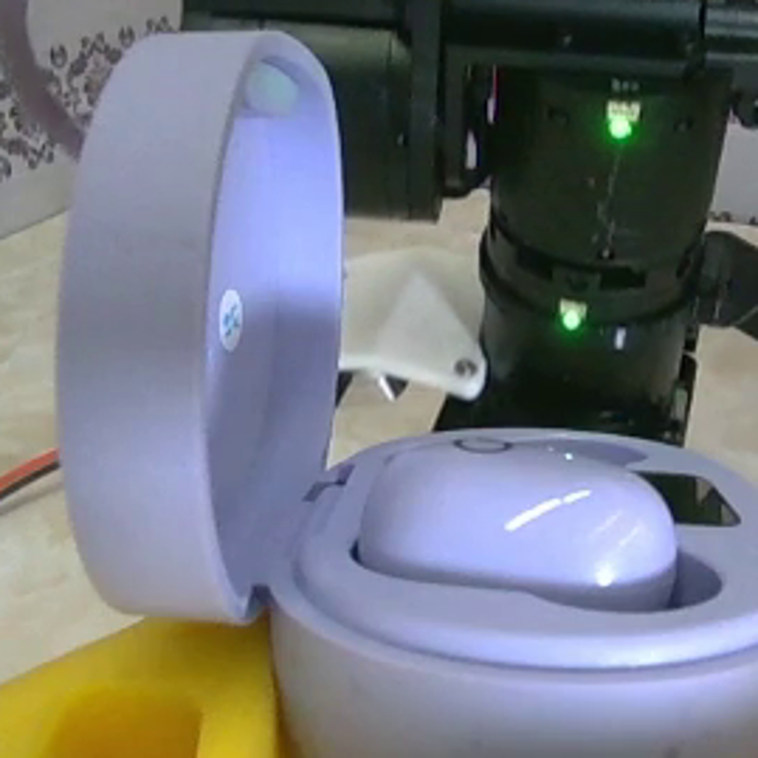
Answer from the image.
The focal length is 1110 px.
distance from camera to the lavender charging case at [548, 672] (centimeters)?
6.7 cm
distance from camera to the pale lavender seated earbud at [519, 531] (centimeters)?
7.9 cm
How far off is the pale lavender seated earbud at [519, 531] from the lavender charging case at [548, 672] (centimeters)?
1.3 cm
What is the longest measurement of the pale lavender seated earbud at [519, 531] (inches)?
0.9 in
